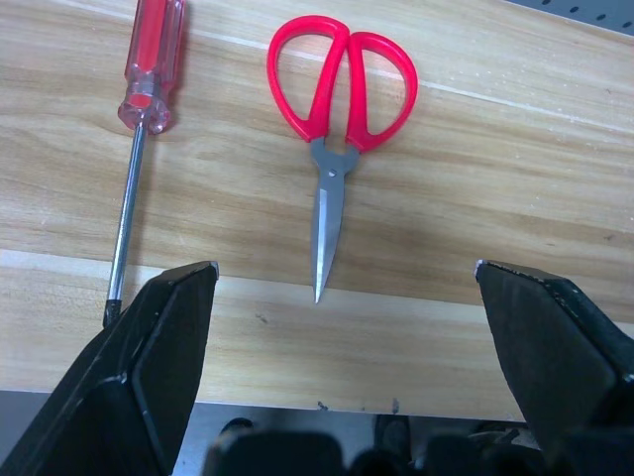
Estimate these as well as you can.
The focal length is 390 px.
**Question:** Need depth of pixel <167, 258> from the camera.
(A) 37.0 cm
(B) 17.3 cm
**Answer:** (B) 17.3 cm

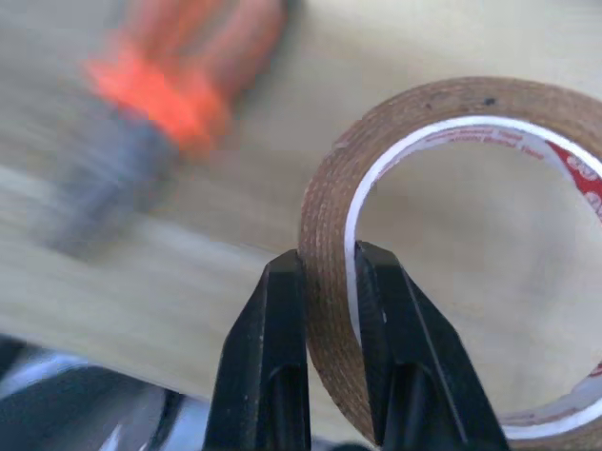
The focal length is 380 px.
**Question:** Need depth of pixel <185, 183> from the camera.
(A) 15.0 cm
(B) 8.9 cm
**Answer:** (A) 15.0 cm

